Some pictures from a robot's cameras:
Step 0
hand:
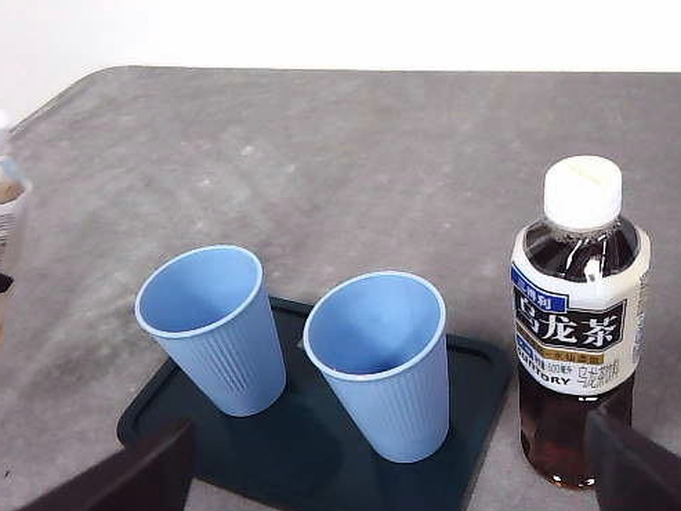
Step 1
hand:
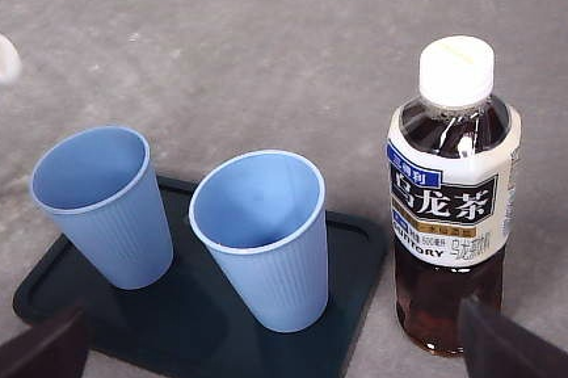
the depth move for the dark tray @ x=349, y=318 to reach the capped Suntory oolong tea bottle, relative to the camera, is closer
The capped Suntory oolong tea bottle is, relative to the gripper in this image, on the right.
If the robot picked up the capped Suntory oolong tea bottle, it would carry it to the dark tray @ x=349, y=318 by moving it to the left in the frame.
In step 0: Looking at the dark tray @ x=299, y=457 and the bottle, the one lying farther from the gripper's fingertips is the dark tray.
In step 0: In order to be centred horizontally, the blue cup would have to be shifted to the right.
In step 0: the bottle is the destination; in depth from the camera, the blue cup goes closer
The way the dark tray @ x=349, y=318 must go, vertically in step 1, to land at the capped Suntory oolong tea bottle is up.
